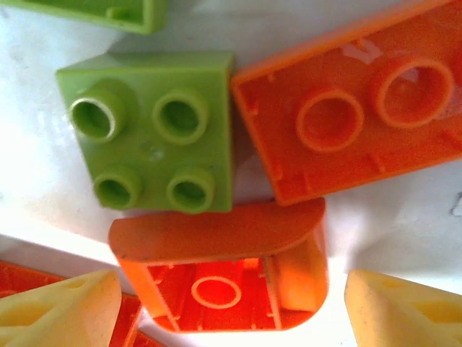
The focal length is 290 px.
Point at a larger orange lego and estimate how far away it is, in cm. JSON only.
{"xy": [246, 269], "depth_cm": 8.1}
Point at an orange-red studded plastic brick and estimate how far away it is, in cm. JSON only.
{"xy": [18, 278], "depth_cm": 11.0}
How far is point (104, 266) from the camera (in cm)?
10.9
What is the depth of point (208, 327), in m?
0.08
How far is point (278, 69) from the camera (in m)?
0.05
